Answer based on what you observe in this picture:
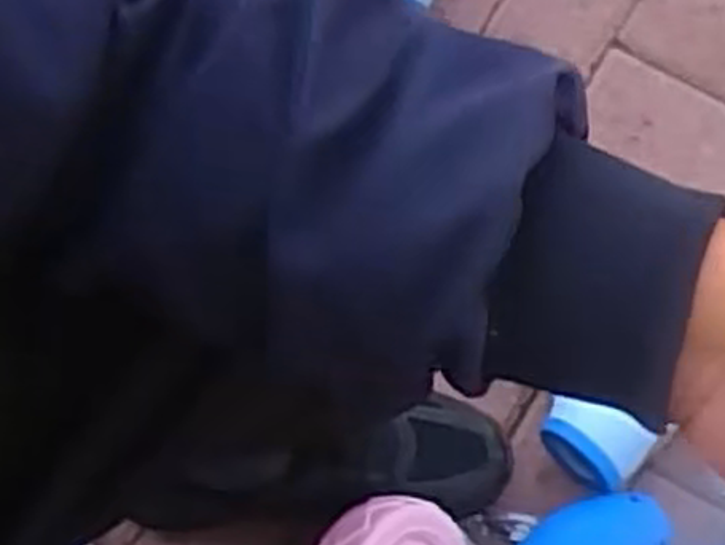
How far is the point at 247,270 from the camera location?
14.38 inches

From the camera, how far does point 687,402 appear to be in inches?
13.45

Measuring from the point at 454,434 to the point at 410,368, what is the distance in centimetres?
48.6

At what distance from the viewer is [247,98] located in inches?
13.80

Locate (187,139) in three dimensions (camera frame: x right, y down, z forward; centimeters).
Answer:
(-4.8, -3.6, 34.7)

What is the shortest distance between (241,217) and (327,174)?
2.8cm

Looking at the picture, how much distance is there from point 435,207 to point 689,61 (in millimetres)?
709

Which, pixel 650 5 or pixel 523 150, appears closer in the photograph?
pixel 523 150

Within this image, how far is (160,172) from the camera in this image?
35.0cm

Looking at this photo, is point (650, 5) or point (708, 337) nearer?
point (708, 337)

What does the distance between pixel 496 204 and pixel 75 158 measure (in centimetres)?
11.6

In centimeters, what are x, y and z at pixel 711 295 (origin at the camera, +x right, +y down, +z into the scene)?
(9.7, 0.6, 32.8)

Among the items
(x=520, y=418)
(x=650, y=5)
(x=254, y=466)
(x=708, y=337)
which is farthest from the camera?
(x=650, y=5)

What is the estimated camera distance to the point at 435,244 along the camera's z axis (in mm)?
339

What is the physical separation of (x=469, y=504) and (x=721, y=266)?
543 mm

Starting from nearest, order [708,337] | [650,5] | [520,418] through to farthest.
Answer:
[708,337], [520,418], [650,5]

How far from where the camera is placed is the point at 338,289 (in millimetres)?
356

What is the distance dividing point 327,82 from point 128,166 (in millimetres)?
61

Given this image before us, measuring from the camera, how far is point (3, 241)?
0.36 meters

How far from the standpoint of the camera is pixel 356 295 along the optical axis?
1.164 ft

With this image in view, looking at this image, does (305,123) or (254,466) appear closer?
(305,123)

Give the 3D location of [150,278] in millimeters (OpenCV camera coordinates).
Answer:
(-64, 2, 382)

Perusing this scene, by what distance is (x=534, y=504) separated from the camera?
34.36 inches
